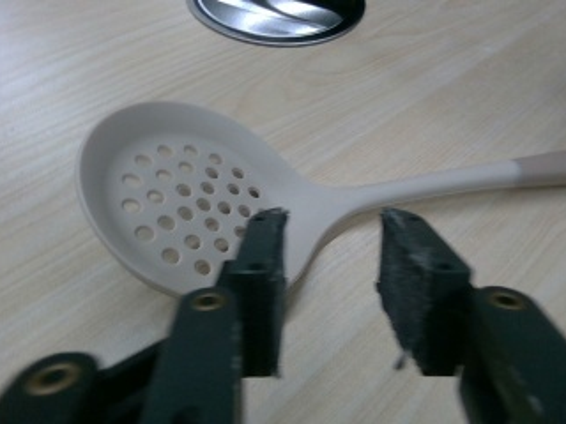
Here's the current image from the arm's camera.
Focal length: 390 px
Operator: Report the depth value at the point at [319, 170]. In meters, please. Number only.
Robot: 0.228
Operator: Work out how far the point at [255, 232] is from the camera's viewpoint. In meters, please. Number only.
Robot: 0.094
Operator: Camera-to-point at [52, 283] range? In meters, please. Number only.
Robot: 0.173
